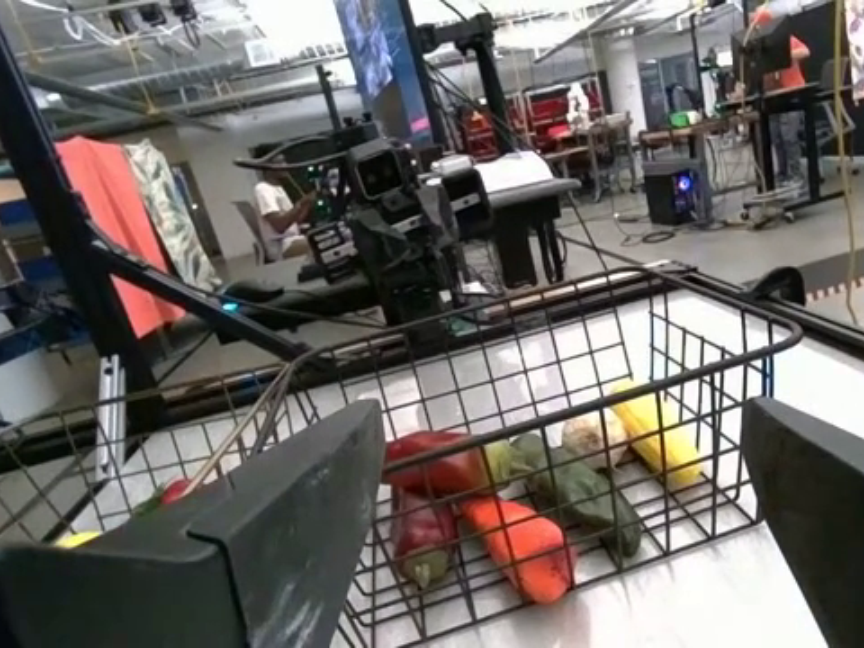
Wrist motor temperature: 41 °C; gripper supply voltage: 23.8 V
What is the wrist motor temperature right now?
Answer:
The wrist motor temperature is 41 °C.
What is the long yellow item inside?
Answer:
The long yellow item is inside a black wire basket.
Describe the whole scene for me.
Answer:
Two dark gripper fingers reach toward a black wire basket of vegetables on a white table, with part of another basket to the left. Behind the table are robot equipment, desks, a computer with a glowing light and hanging cloths in a large workshop or lab. A person in a white shirt sits in the background on the left, and someone in orange is on the right.
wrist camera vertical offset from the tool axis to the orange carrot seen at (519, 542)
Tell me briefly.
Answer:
Just 0.169 metres down.
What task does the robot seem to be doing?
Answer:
It seems to be picking up or sorting vegetables using wire baskets on a table.
